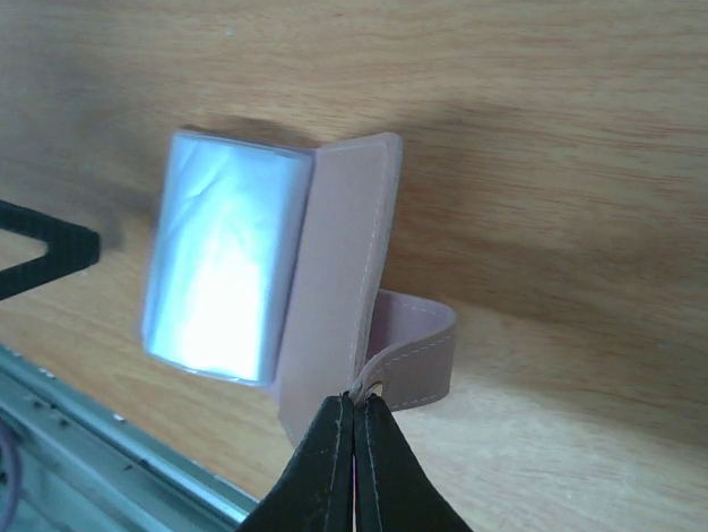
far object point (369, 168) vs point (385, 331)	Point (385, 331).
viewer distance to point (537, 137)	15 cm.
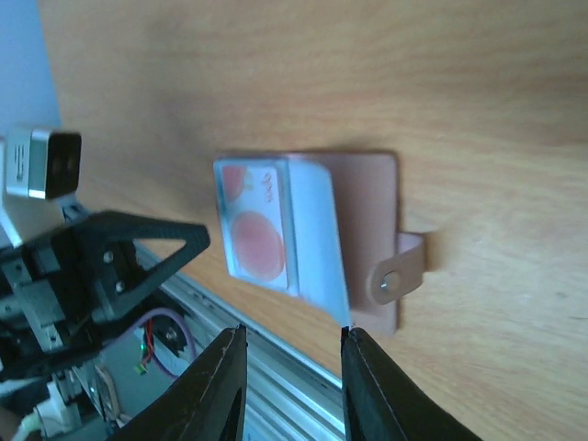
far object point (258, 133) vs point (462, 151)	Point (258, 133).
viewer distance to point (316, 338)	26 cm.
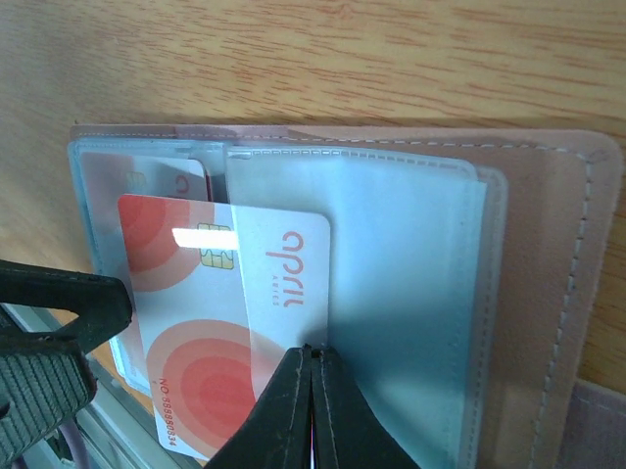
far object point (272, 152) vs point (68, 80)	Point (68, 80).
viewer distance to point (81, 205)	13 cm.
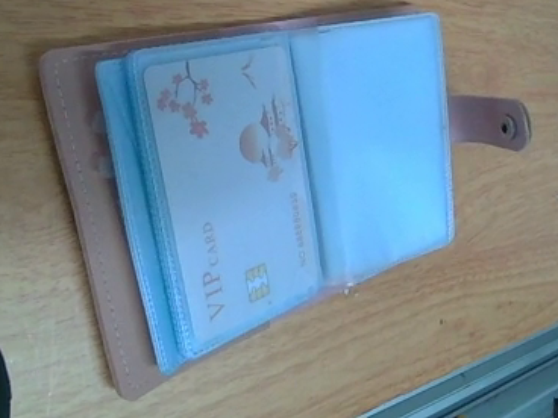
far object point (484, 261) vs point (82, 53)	Point (484, 261).
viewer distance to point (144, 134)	16 cm.
